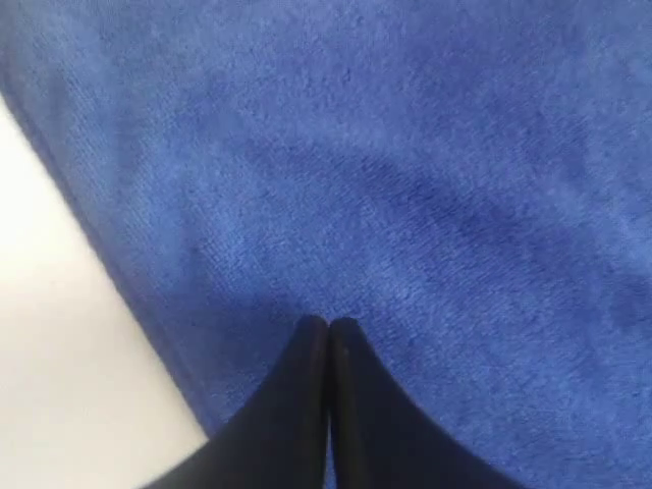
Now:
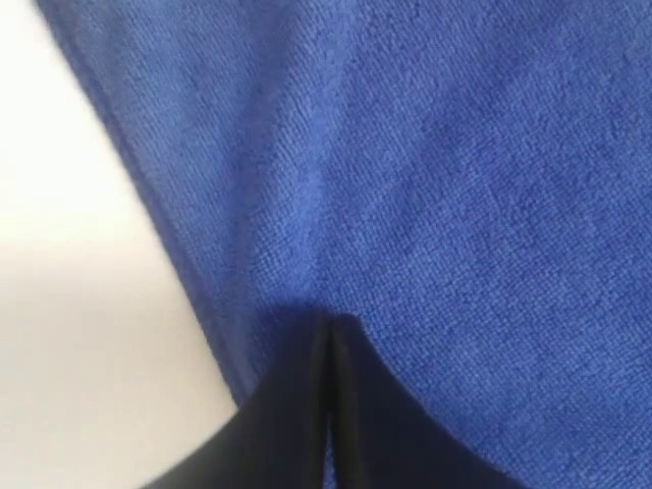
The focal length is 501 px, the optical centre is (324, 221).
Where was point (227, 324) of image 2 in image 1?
[191, 374]
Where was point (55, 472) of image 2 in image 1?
out of view
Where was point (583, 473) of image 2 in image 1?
out of view
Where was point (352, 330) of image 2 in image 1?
on the gripper
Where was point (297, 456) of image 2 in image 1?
on the gripper
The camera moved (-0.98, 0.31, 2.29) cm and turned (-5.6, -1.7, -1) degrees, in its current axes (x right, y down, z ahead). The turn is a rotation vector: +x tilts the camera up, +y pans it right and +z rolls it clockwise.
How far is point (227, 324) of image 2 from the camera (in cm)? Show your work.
Same point in image 1: (191, 374)
Lens distortion: small
With the camera's turn undone = (191, 374) rotated by (5.6, 1.7, 1) degrees = (208, 319)
Parallax in x = 208 − 227 = -19 px
Pixels from centre = 208 − 324 = -116 px
Depth = (focal length × move right − pixels from centre × move ahead) ÷ parallax = (501 × (-0.98) − (-116) × 2.29) ÷ (-19) = (-490.98 − (-265.64)) ÷ (-19) = -225.34 ÷ (-19) = 11.9 cm
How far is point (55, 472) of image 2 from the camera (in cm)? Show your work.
Same point in image 1: out of view, so can't triangulate
Estimated depth ≈ 11.7 cm
